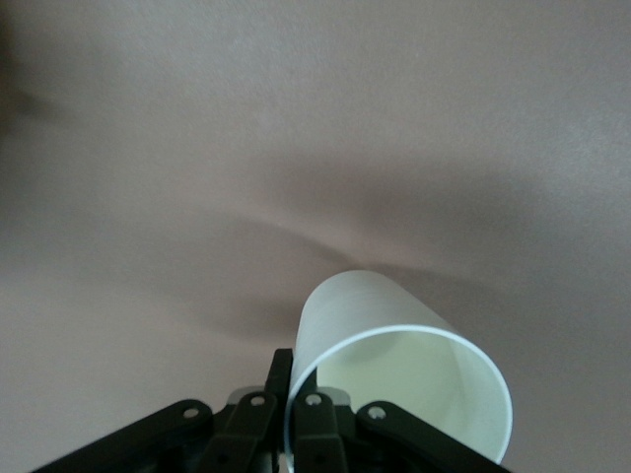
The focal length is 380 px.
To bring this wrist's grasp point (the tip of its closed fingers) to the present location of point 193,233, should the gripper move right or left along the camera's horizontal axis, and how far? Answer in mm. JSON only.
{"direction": "left", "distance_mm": 62}

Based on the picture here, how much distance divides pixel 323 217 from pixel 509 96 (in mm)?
113

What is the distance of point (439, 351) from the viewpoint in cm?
17.3

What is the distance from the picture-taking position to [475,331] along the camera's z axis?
0.231 meters

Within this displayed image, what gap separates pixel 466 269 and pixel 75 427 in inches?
11.28

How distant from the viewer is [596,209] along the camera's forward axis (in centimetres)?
20.6

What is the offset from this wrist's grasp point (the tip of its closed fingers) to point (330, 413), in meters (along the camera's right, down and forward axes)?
(0.014, -0.010, -0.050)

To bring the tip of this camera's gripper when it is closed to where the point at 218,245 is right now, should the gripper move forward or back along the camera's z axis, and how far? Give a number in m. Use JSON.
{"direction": "forward", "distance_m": 0.059}

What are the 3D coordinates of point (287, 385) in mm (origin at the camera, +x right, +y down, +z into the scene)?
(-11, 52, 136)

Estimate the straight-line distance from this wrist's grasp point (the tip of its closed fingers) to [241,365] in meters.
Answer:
0.093

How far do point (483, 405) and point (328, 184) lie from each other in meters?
0.128

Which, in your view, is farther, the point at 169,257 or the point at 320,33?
the point at 169,257

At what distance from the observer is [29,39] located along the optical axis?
19.5 centimetres

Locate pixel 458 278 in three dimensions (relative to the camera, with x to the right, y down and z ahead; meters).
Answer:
(0.081, 0.022, 0.221)

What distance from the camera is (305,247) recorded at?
22.1cm

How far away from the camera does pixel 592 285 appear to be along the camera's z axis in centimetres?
21.9

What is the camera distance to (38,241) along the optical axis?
0.228 meters

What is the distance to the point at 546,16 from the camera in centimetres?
18.0

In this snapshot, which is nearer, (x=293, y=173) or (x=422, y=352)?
(x=422, y=352)

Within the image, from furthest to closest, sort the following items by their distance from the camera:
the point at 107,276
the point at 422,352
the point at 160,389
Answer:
1. the point at 160,389
2. the point at 107,276
3. the point at 422,352

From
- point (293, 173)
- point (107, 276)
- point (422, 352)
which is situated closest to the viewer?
point (422, 352)

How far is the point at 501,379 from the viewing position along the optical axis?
121 mm

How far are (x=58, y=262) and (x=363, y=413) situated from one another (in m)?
0.212

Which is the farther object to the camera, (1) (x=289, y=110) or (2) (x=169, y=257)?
(2) (x=169, y=257)

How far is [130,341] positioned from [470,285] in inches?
8.46

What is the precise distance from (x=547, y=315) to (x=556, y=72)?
0.444ft

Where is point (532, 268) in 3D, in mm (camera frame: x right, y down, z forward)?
(123, 16, 218)
